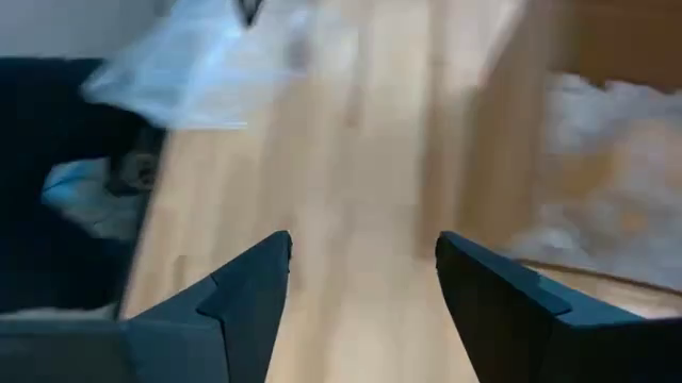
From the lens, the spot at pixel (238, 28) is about 571 millimetres away.
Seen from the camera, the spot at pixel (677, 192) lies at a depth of 361 millimetres.
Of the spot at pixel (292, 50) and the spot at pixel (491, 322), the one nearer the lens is the spot at pixel (491, 322).
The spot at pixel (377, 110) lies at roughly 508 millimetres from the camera.
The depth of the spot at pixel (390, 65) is 521 millimetres.
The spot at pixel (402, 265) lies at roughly 454 millimetres from the camera.
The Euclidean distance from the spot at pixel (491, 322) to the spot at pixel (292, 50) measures 548 millimetres.
